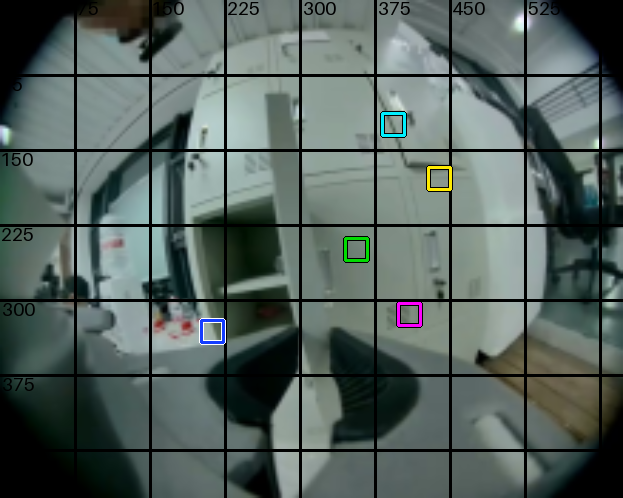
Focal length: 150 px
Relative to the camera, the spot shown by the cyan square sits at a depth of 32.4 cm.
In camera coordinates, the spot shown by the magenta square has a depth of 33.9 cm.
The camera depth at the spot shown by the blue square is 35.7 cm.
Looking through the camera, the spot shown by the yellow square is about 32.8 cm away.
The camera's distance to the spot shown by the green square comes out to 34.1 cm.
